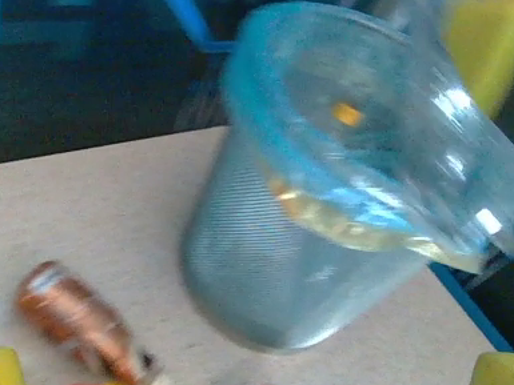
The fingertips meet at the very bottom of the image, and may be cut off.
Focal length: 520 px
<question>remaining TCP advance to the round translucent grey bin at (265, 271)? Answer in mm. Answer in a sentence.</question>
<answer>Along the tool axis, the round translucent grey bin at (265, 271) sits beyond the tool tip by 317mm.</answer>
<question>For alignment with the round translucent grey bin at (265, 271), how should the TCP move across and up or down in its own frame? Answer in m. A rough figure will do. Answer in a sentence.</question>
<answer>Aligning the claw with the round translucent grey bin at (265, 271) in the gripper's own frame takes 0.02m right and 0.21m down.</answer>
